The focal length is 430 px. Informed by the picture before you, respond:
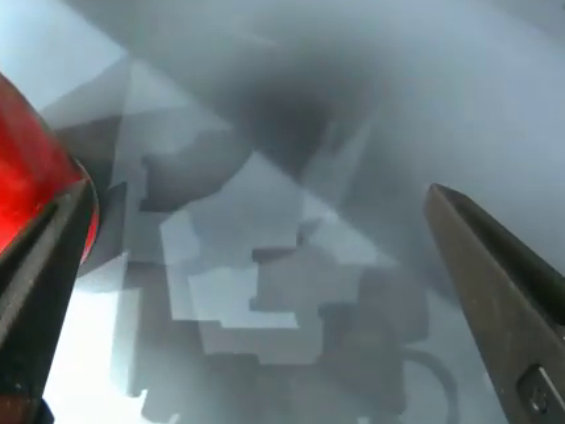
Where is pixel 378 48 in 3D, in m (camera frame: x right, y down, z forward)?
(0.051, -0.088, 0.239)

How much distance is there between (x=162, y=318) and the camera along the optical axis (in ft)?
0.537

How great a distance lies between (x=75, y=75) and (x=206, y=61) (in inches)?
2.54

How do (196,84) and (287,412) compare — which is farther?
(196,84)

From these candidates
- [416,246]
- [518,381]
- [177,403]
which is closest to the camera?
[518,381]

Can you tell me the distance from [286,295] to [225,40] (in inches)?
5.32

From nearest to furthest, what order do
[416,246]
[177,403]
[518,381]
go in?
[518,381], [177,403], [416,246]

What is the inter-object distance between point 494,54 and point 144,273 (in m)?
0.217

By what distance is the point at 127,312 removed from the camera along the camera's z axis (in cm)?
16.2

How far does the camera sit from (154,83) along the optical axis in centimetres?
20.4

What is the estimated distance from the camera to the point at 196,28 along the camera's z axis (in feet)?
0.728

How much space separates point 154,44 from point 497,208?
18.6 cm

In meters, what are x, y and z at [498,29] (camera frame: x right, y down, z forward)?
(0.117, -0.100, 0.250)

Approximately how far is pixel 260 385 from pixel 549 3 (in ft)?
0.783

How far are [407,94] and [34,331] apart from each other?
0.207 metres

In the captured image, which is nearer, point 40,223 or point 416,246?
point 40,223

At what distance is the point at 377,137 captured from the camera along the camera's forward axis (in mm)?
217

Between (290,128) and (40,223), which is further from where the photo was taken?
(290,128)

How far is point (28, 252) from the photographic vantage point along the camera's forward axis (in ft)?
0.281

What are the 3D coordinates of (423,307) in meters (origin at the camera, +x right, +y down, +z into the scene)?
(0.058, 0.040, 0.188)

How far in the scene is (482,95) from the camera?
240mm

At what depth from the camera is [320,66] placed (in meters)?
0.227

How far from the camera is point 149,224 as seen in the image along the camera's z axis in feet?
0.581
